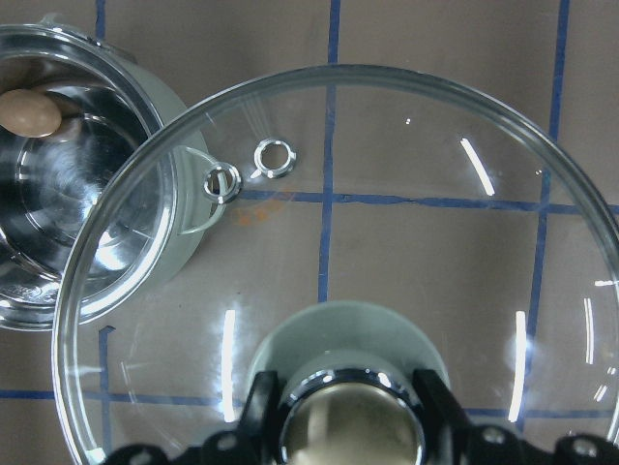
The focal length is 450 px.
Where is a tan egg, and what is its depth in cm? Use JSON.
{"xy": [29, 113], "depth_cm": 40.1}
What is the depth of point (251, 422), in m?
0.121
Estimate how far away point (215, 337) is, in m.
0.498
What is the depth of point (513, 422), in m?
0.480
